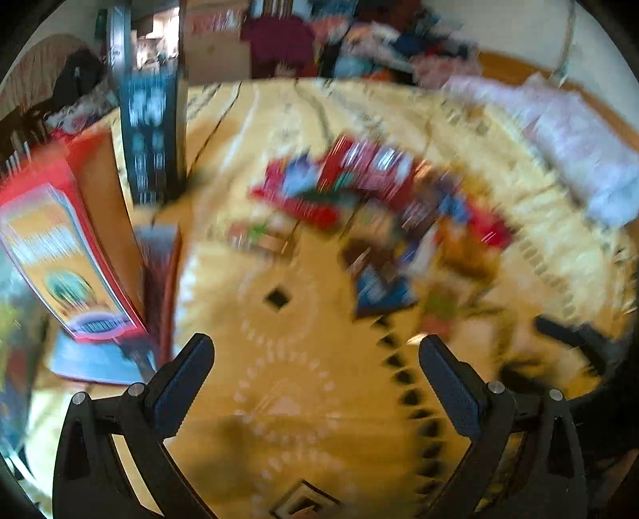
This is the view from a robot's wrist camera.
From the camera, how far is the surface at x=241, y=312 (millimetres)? 198 millimetres, roughly.
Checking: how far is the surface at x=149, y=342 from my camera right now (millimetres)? That's 151 millimetres.
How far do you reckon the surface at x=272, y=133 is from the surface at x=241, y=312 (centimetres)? 40.9 centimetres
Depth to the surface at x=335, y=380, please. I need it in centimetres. It's 16.8 centimetres away.
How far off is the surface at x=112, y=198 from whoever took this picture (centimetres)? About 11.0 centimetres from the camera.
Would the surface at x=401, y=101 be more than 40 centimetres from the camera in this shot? Yes.
